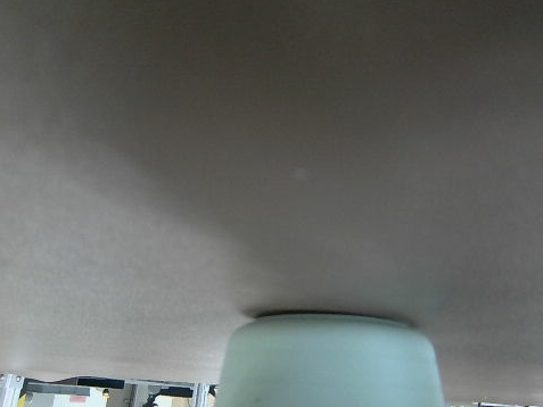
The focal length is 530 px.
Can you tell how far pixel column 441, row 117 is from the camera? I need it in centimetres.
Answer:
About 4.3 centimetres
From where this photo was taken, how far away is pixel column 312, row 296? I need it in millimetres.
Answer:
About 111 millimetres
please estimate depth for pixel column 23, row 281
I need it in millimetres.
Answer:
About 124 millimetres
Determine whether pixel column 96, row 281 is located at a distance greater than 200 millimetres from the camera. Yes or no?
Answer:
No
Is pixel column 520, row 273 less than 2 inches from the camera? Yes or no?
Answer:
No
